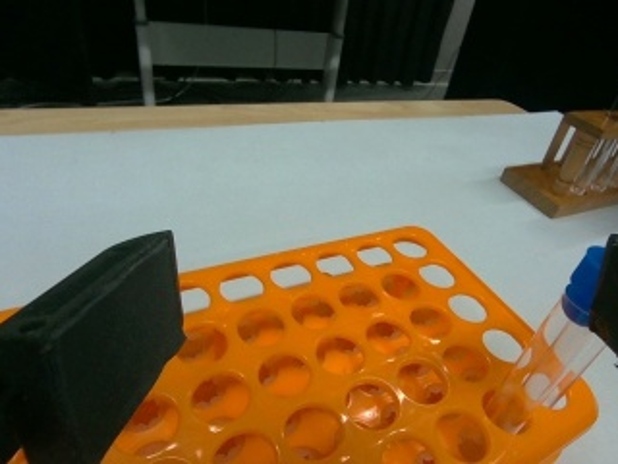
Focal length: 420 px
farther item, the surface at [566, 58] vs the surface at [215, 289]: the surface at [566, 58]
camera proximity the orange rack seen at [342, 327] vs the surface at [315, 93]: the orange rack seen at [342, 327]
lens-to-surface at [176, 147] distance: 36.3 centimeters
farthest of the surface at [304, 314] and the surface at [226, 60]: the surface at [226, 60]
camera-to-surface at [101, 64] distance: 195.8 centimeters
